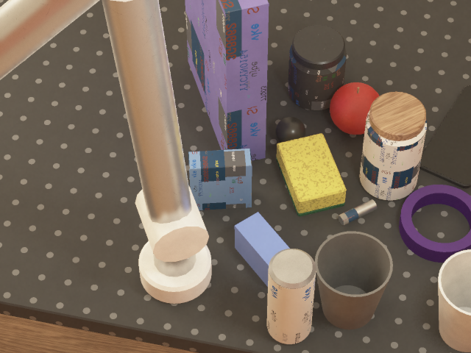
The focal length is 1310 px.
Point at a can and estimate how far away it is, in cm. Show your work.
Position in the image: (291, 296)
Edges: (268, 295), (313, 297)
Size in the image = sqrt((313 - 268)^2 + (297 - 295)^2) = 45 px
Physical size ≈ 5.1 cm
Depth = focal length * physical size / size in the image = 1310 * 5.1 / 45 = 148.5 cm
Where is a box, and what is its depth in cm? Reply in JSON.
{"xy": [231, 68], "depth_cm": 155.1}
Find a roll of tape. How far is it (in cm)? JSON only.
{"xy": [432, 198], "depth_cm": 165.8}
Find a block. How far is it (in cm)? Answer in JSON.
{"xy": [257, 243], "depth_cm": 157.6}
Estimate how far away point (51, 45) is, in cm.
183.4
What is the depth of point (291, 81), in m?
1.740
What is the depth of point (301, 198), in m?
1.633
